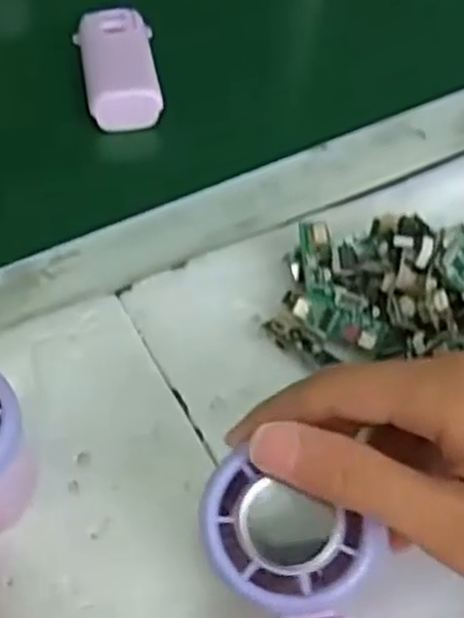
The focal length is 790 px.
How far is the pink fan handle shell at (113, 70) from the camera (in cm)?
47.7
